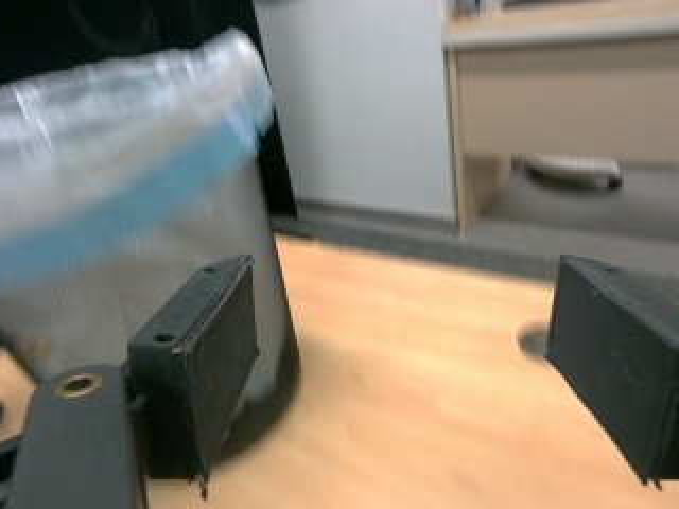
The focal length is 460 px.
How far away does the surface at (x=607, y=22) sit from the point where this was shot? Measure in inches. Roughly is fine. 44 in.
Quick one: depth of the surface at (x=234, y=467)? Measure in inches. Roughly is fine. 14 in.
how far away is the surface at (x=128, y=81) from the surface at (x=234, y=467)
Measure in inches. Roughly is fine. 13 in.
If you stretched a string from the surface at (x=71, y=39) straight to the surface at (x=529, y=469), how long would it be? Measure in inches. Roughly is fine. 61 in.
Check whether the surface at (x=529, y=469) lies at a greater depth than the surface at (x=578, y=162). Write 1 for yes and 0 for no. 0
How far back from the lens is the surface at (x=28, y=367)? Measure in inches. Roughly is fine. 13 in.
What's the depth of the surface at (x=71, y=39) in this frame? Measure in inches. Roughly is fine. 52 in.
Please verify whether the lens is less than 9 in from the surface at (x=128, y=81). Write 1 for yes and 0 for no. 0
